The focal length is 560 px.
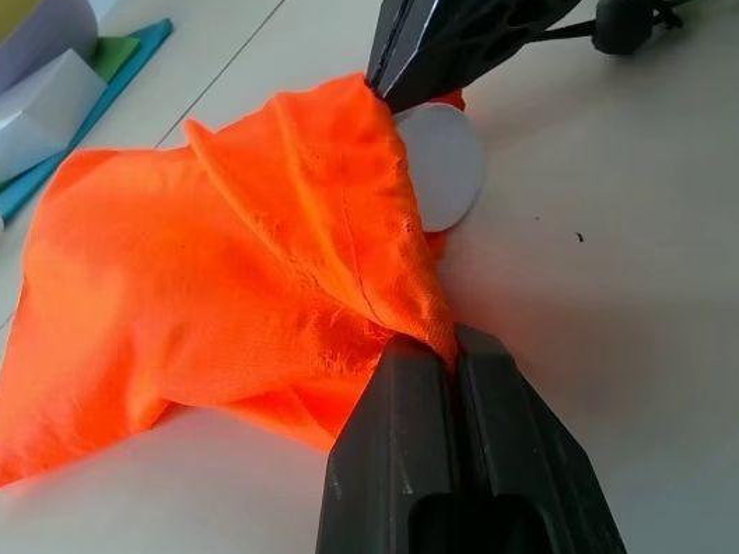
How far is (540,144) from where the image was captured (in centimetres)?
14.7

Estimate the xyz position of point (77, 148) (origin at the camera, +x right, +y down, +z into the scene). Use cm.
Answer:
(-20.9, -9.1, 40.6)

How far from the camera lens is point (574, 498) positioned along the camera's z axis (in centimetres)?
6.0

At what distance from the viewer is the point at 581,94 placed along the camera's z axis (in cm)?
15.1

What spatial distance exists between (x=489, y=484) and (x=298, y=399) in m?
0.072

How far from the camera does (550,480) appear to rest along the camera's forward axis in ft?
0.201

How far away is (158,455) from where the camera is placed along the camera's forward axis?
162mm

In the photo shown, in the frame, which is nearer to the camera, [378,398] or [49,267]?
[378,398]

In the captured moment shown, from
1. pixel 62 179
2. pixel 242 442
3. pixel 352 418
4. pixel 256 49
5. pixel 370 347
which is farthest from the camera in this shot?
pixel 256 49

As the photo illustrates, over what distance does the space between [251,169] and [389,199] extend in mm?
40

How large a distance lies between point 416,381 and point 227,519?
8.2 cm

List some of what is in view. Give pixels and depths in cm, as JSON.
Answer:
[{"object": "small white tube", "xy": [441, 167], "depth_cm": 13.2}]

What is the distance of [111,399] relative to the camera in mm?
168

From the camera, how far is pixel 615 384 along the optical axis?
9.7cm

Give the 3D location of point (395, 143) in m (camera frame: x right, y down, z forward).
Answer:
(0.006, -0.028, 0.120)

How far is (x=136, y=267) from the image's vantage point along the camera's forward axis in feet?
0.521

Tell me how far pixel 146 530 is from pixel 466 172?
0.408 ft

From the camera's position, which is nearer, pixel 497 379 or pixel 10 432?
pixel 497 379
